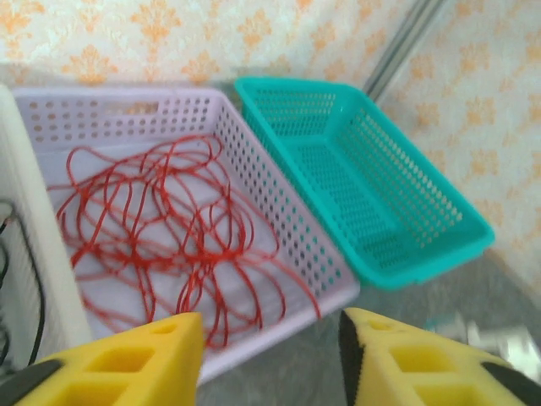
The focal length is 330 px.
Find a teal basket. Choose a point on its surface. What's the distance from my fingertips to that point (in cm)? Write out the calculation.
Where the fingertips would meet: at (270, 326), depth ≈ 9.4 cm
Teal basket: at (402, 227), depth ≈ 53.3 cm
Ahead = object depth - fingertip depth = 53.3 - 9.4 = 43.9 cm
Right of the fingertips ≈ 21.8 cm
Down from the fingertips ≈ 0.4 cm
Distance = √(ahead² + right² + down²) = √(43.9² + 21.8² + 0.4²) = 49.0 cm
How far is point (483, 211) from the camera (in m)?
0.626
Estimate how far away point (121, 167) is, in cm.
41.5
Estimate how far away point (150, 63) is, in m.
0.419
